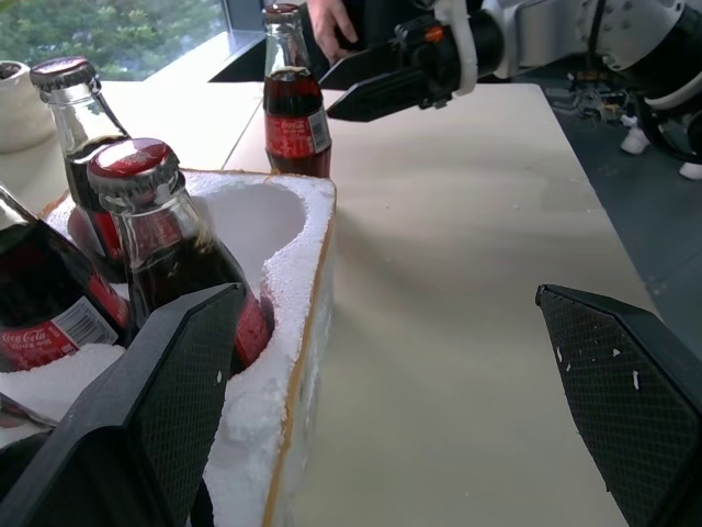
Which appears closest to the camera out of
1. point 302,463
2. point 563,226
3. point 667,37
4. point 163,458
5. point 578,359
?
point 163,458

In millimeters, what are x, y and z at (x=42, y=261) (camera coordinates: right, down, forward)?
(-128, -2, 177)

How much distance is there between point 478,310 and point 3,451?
0.892 feet

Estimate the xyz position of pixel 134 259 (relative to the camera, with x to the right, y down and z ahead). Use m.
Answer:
(-0.079, -0.003, 0.157)

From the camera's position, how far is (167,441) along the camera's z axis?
0.211ft

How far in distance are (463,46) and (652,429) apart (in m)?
0.294

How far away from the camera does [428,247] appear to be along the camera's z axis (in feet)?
1.184

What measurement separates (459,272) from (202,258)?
0.731 feet

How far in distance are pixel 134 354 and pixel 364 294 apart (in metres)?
0.260

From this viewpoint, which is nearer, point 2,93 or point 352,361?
point 352,361

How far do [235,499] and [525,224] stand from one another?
329 millimetres

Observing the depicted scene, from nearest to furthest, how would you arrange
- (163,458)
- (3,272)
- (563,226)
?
(163,458) → (3,272) → (563,226)

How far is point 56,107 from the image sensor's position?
0.698 ft

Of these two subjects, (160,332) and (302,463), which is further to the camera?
(302,463)

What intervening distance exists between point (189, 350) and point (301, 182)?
0.662 feet

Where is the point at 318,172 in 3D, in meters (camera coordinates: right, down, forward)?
(-0.027, -0.077, 0.356)

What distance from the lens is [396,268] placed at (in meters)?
0.343

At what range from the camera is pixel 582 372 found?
83 millimetres

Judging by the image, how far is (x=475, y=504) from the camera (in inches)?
8.50

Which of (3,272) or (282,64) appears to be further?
(282,64)

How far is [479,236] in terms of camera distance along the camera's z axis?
14.53 inches

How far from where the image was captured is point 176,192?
15.0 centimetres

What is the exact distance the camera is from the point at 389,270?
342mm
